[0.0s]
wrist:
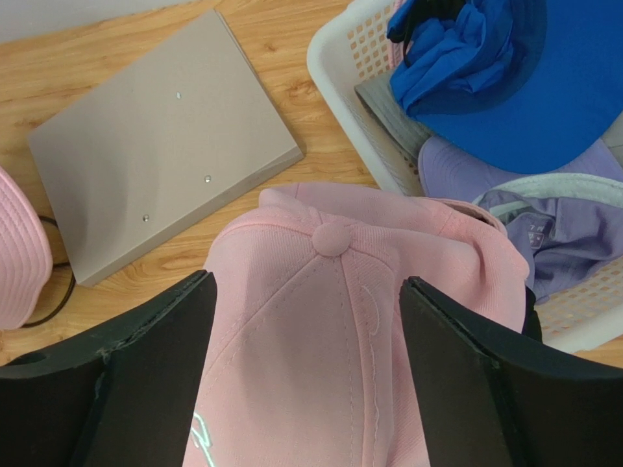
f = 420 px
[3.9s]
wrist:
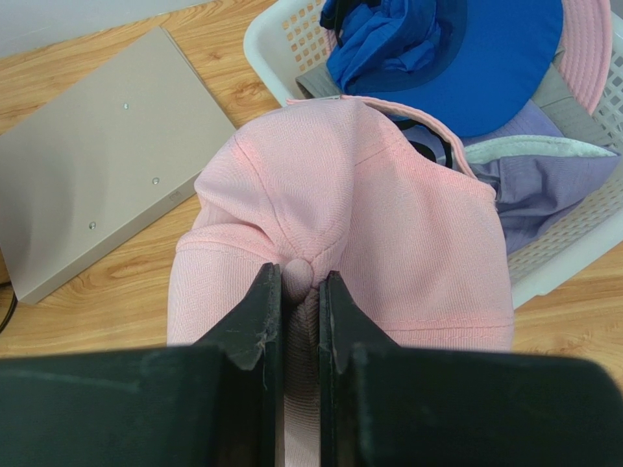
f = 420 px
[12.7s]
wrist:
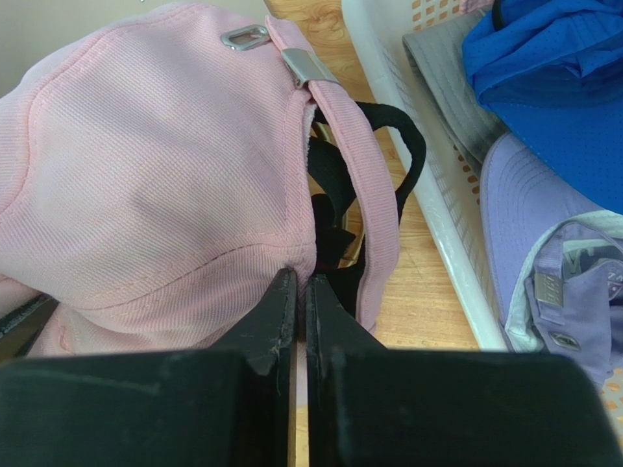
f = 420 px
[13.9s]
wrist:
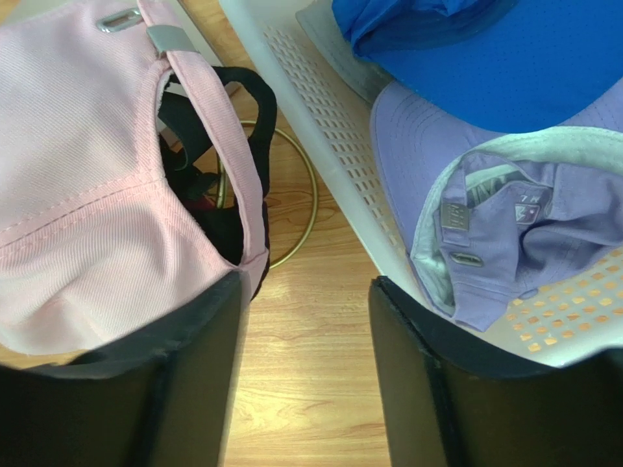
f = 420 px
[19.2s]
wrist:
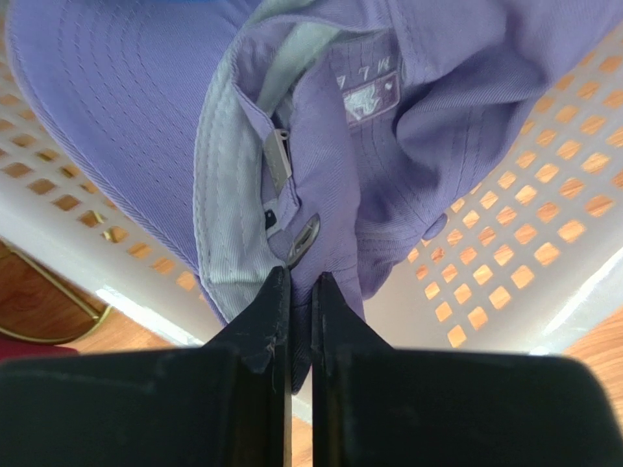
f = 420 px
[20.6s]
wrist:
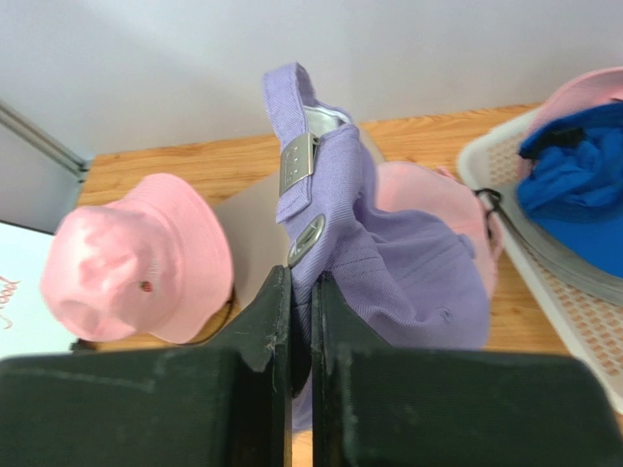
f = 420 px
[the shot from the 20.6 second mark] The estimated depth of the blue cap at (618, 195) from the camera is 49.7 centimeters.
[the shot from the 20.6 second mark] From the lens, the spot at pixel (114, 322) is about 51.4 centimeters away.
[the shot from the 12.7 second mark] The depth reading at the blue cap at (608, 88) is 26.8 centimeters.
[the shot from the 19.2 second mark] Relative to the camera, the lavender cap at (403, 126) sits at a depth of 16.3 centimeters.
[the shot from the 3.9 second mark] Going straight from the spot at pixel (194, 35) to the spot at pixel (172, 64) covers 5.0 centimeters.
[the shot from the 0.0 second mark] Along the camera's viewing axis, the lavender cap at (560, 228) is 37.6 centimeters out.
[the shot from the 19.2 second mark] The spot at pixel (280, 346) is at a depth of 8.2 centimeters.
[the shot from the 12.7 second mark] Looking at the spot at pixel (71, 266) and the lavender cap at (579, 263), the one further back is the lavender cap at (579, 263).
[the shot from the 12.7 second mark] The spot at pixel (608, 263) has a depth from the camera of 28.8 centimeters.
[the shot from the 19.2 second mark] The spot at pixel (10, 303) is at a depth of 28.9 centimeters.
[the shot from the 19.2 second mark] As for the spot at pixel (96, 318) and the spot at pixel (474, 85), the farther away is the spot at pixel (96, 318).
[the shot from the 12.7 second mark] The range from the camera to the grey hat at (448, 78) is 28.8 centimeters.
